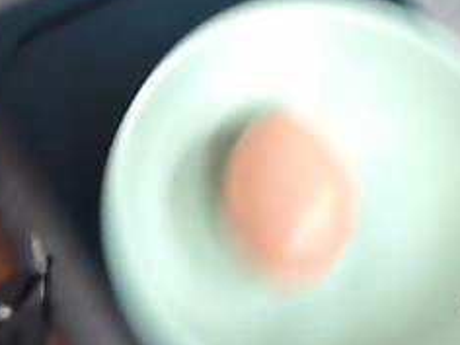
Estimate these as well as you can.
Operator: The small brownish-tan egg: how wide? Roughly is fine.
Robot: Just about 5 cm.
Operator: Estimate the camera's range to the small brownish-tan egg. Roughly is fine.
Robot: The camera is 32 cm from the small brownish-tan egg.
